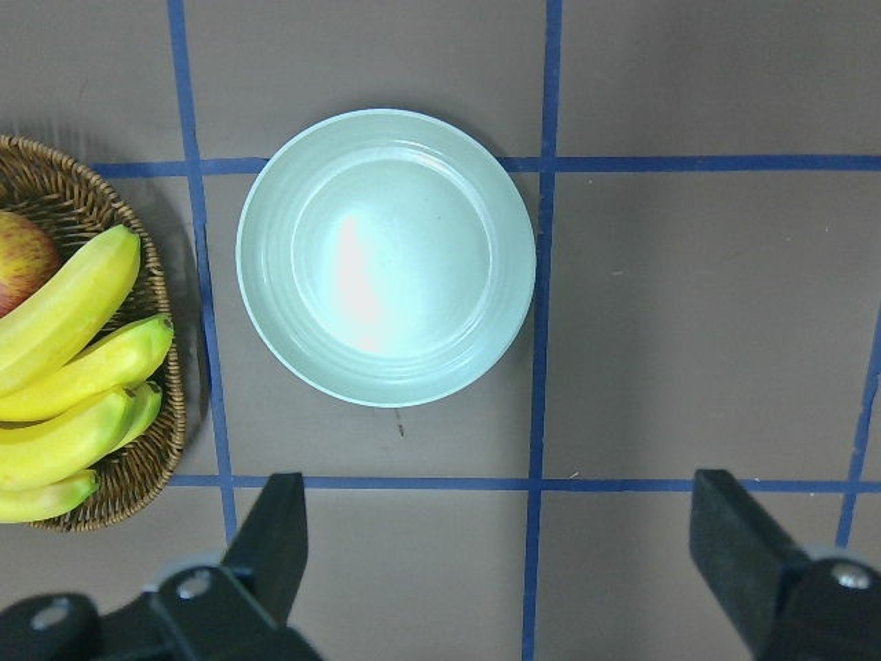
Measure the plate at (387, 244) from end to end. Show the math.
Physical size ~ 19.7 cm
Endpoints: (236, 258), (534, 258)
Size in pixels = 534 - 236 = 298 px
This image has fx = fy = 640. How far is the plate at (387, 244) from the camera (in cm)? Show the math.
Distance = focal length * physical size / size in pixels = 640 * 19.7 / 298 = 42.3 cm
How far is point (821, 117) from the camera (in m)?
0.41
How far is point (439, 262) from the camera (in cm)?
44.2
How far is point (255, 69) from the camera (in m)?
0.42
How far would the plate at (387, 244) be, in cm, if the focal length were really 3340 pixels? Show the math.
Distance = focal length * physical size / size in pixels = 3340 * 19.7 / 298 = 220.8 cm
